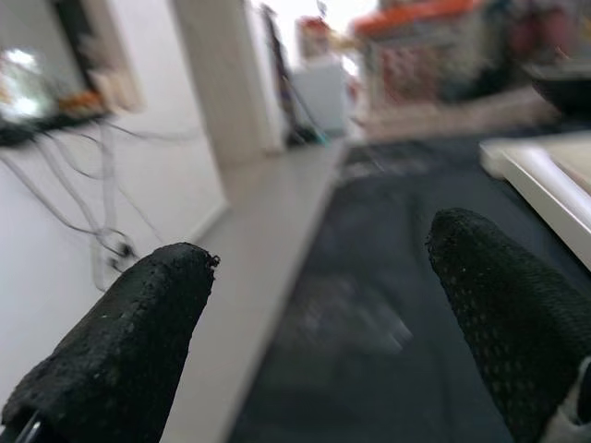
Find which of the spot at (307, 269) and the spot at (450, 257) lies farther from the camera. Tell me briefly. Probably the spot at (307, 269).
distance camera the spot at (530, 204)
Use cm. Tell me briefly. Maybe 46.6 cm.
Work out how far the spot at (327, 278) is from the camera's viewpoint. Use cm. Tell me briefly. I'd say 40.8 cm.
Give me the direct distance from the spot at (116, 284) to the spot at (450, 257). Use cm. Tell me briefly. It's about 7.6 cm.
